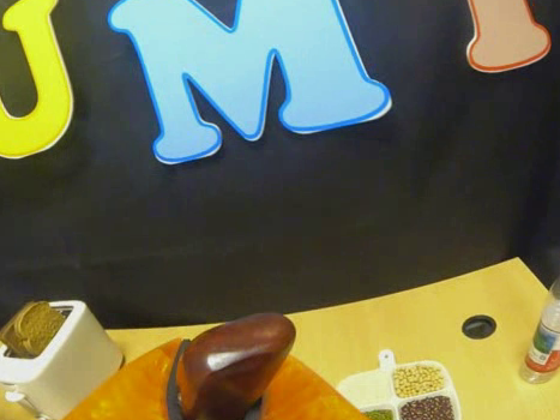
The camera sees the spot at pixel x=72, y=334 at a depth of 497 mm.
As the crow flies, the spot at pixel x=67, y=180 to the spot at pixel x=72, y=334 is 289 mm.
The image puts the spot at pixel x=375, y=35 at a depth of 424 mm.
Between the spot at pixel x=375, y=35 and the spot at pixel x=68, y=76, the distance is 455 mm.
